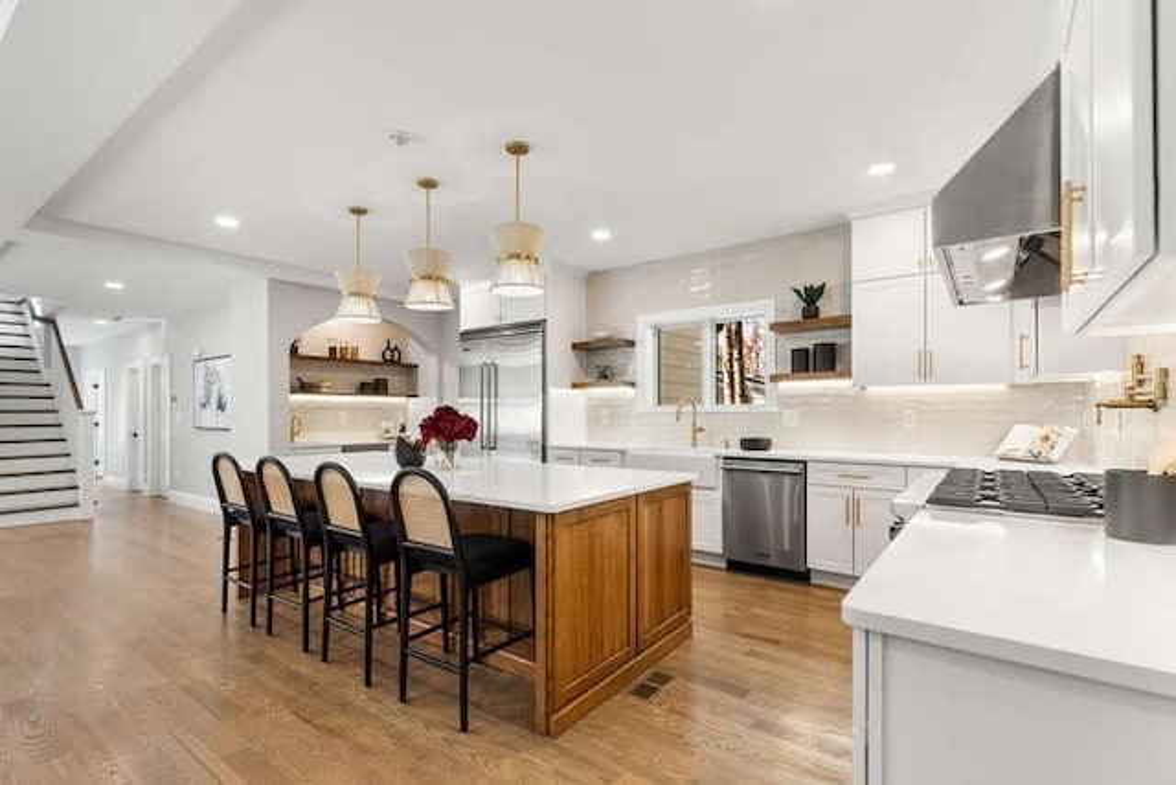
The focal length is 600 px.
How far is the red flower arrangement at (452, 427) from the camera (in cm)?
331.1
